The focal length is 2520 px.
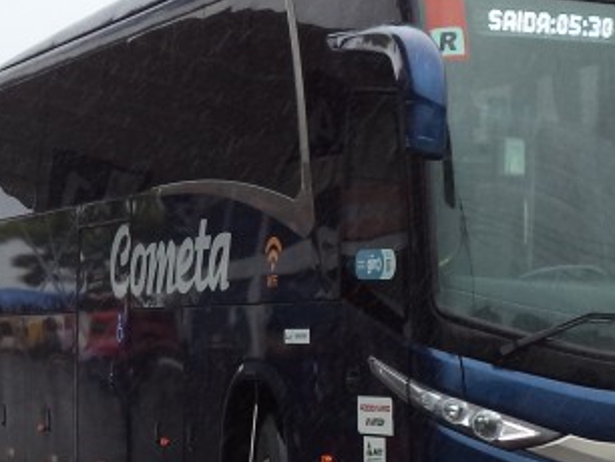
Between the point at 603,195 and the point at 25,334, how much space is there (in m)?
7.47

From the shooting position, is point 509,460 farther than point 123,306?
No

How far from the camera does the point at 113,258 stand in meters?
15.7

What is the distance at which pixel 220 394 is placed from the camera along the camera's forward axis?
13.4 metres

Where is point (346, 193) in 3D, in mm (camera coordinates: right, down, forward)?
(183, -174, 11779)

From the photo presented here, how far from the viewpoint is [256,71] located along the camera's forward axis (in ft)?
43.2

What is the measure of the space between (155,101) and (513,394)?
484cm

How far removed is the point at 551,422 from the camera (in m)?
10.8

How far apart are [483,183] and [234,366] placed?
102 inches

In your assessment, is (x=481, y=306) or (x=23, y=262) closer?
(x=481, y=306)

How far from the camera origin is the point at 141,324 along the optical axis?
1502 centimetres

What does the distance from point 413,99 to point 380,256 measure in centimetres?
107

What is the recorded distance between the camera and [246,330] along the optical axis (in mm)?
13126

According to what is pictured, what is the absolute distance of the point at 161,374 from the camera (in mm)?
14536

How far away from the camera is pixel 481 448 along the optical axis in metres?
10.9

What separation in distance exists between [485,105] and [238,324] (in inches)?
99.8

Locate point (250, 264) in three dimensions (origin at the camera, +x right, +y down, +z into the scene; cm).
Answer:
(-30, 17, 1309)

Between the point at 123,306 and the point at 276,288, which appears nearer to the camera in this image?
the point at 276,288

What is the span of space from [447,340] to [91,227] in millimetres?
5724

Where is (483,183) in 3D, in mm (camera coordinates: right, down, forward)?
(780, -209, 11152)

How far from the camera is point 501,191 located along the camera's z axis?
1115cm
